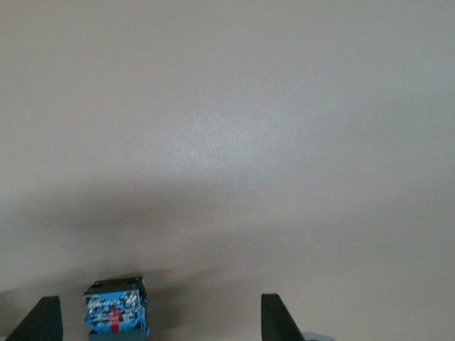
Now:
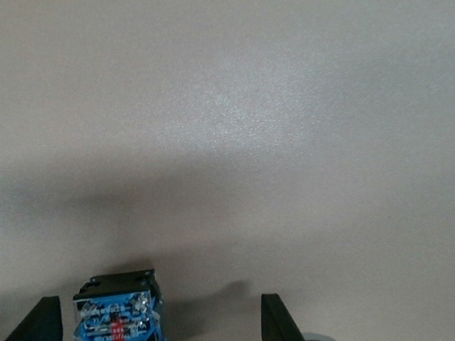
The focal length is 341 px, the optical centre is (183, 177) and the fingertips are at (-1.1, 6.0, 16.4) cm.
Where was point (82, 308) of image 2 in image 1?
[89, 302]
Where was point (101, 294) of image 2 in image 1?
[103, 292]
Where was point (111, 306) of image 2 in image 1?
[110, 300]
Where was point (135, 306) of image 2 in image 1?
[127, 301]
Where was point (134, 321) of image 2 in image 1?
[126, 311]
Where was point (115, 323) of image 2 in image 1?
[112, 313]
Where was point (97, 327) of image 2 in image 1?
[99, 315]
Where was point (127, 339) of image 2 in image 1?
[121, 325]
